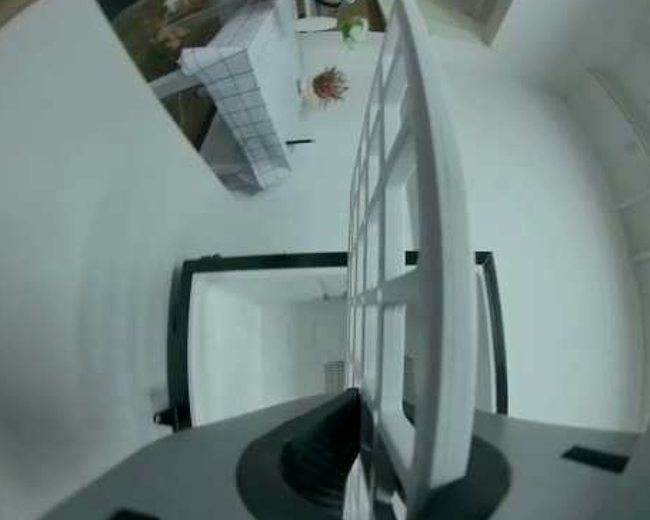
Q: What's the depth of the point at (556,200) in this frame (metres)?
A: About 0.856m
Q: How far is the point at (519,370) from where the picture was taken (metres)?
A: About 0.646m
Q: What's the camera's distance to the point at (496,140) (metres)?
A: About 1.014m
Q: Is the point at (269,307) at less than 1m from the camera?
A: Yes
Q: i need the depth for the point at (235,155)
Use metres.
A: About 1.103m
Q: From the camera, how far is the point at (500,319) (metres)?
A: About 0.238m
